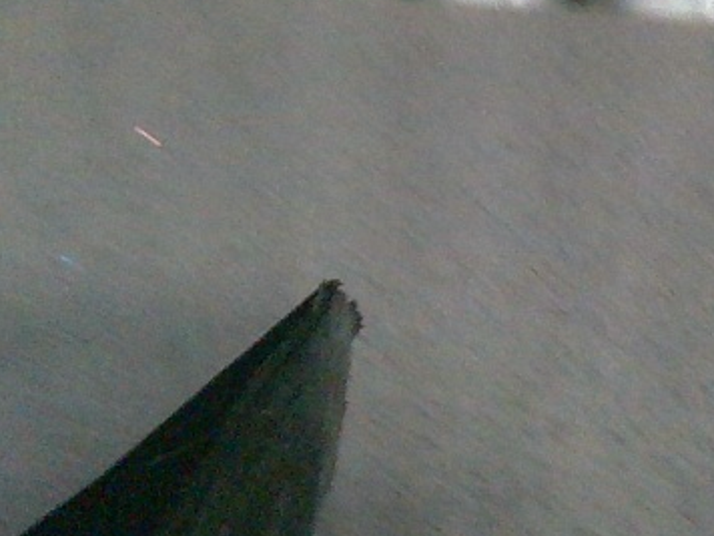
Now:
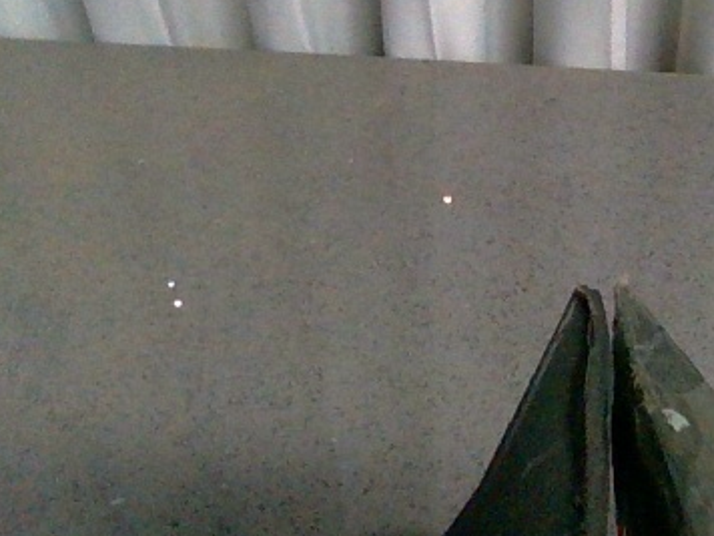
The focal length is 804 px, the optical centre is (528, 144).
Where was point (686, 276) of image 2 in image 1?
[578, 305]
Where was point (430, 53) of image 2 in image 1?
out of view
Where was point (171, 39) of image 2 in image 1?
out of view
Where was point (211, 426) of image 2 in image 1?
out of view
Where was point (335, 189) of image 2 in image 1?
[122, 170]
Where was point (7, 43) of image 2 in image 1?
out of view
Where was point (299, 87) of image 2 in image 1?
[100, 15]
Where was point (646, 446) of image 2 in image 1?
on the gripper
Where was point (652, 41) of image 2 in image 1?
out of view
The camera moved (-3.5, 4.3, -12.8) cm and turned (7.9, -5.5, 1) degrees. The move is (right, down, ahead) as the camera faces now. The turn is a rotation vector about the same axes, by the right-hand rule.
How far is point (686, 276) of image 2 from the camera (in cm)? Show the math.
In image 1: (578, 305)
Lens distortion: small
With the camera's turn undone = (578, 305) rotated by (-7.9, 5.5, -1) degrees = (664, 425)
Shift in y = 425 - 276 = 149 px
Pixels from centre = 425 - 144 = 281 px
Depth = (focal length · move down - pixels from centre · move ahead) / shift = (804 · 4.3 - 281 · (-12.8)) / 149 = (3457.2 - (-3596.8)) / 149 = 7054 / 149 = 47.3 cm
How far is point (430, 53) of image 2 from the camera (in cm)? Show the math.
In image 1: out of view, so can't triangulate
Depth ≈ 70.0 cm
